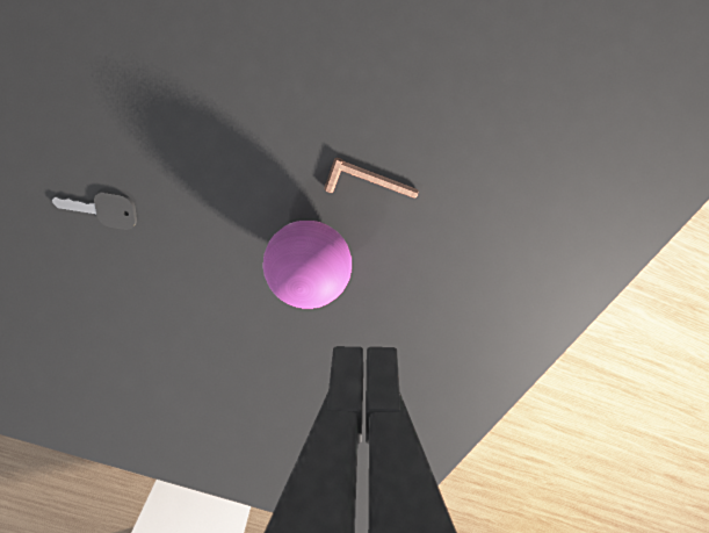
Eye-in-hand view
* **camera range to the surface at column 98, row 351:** 15 inches
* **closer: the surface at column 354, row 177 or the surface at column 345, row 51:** the surface at column 345, row 51
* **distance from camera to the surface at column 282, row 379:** 15 inches
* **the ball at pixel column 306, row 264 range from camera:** 10 inches
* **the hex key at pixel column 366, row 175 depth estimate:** 11 inches
